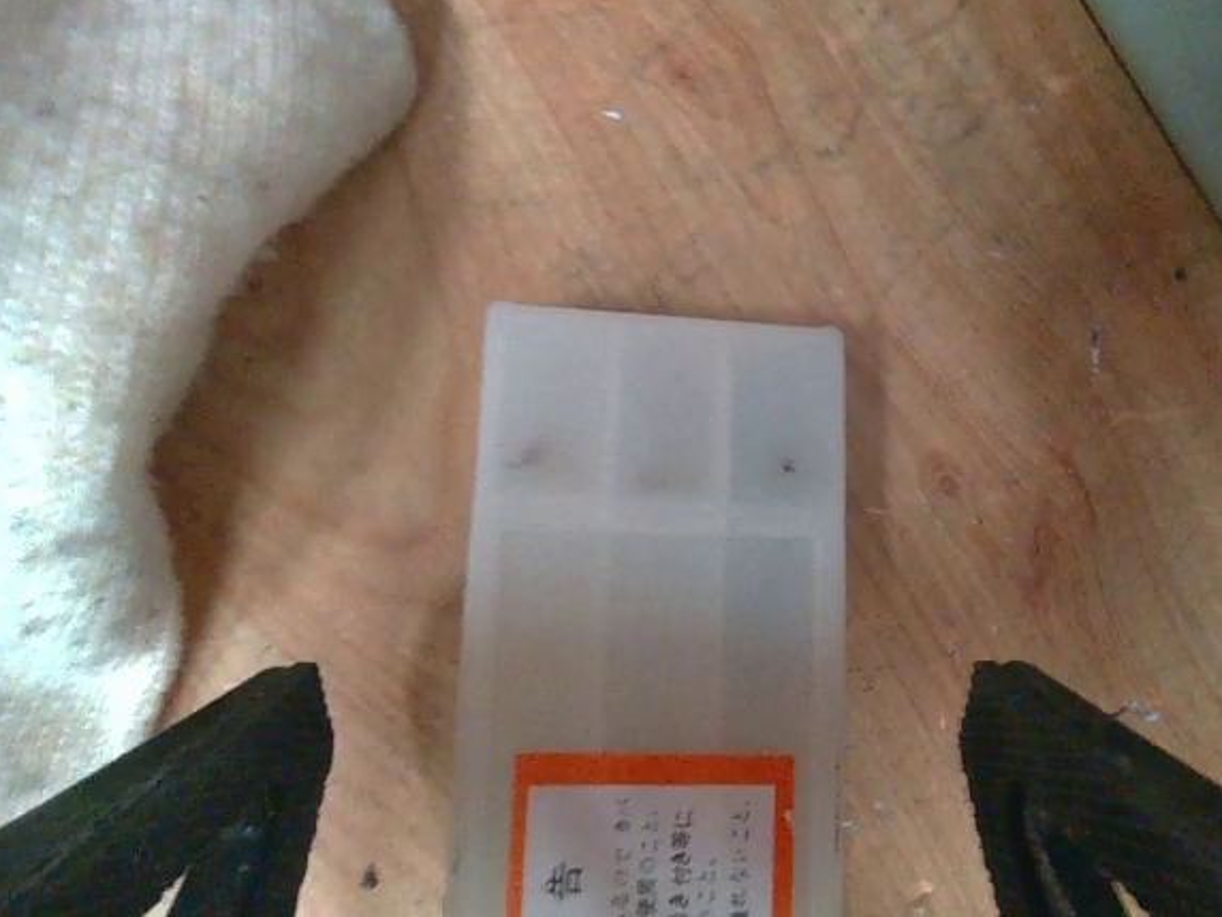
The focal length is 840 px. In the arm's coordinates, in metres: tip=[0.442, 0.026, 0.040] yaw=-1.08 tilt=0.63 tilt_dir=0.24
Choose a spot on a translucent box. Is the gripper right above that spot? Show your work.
Translucent box: at (656, 533)
Going straight down, the gripper lands at: (636, 698)
Gap right in the picture ≈ 0.003 m
Gap up in the picture ≈ 0.020 m
Picture right, in the arm's axes = (cos(yaw), sin(yaw)) = (cos(-1.08), sin(-1.08)) = (0.471, -0.882)
Picture up, in the arm's axes = (-sin(yaw), cos(yaw)) = (0.882, 0.471)
Move = gap right × picture right + gap up × picture up = 0.003 × (0.471, -0.882) + 0.020 × (0.882, 0.471) = (0.019, 0.007) m
New position = tip + move = (0.442, 0.026) + (0.019, 0.007) = (0.461, 0.033) m
Distance to move = √(0.019² + 0.007²) = 0.02025 m
Lined up (within 0.02 m)? 0.02025 ≥ 0.02, so no
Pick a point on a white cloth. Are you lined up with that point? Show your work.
White cloth: at (90, 319)
Going straight down, the gripper lands at: (636, 698)
Gap right in the picture ≈ -0.057 m
Gap up in the picture ≈ 0.040 m
Picture right, in the arm's axes = (cos(yaw), sin(yaw)) = (cos(-1.08), sin(-1.08)) = (0.471, -0.882)
Picture up, in the arm's axes = (-sin(yaw), cos(yaw)) = (0.882, 0.471)
Move = gap right × picture right + gap up × picture up = -0.057 × (0.471, -0.882) + 0.040 × (0.882, 0.471) = (0.008, 0.069) m
New position = tip + move = (0.442, 0.026) + (0.008, 0.069) = (0.450, 0.095) m
Distance to move = √(0.008² + 0.069²) = 0.069 m
Lined up (within 0.02 m)? 0.069 ≥ 0.02, so no
